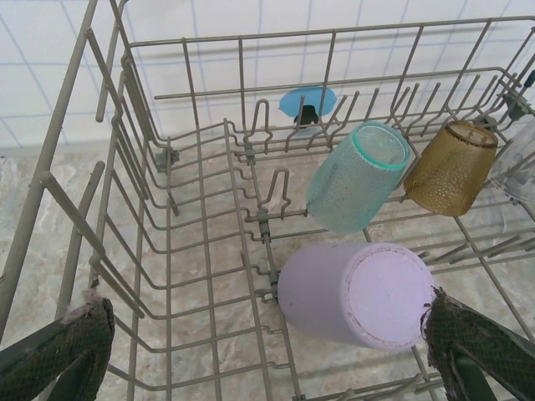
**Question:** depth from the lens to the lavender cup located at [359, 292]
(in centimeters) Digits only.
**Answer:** 18.3

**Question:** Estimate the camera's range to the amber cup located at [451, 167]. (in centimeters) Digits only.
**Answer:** 31.6

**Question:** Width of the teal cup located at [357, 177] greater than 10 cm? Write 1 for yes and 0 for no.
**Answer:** 0

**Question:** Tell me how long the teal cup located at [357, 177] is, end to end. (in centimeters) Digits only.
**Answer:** 11.5

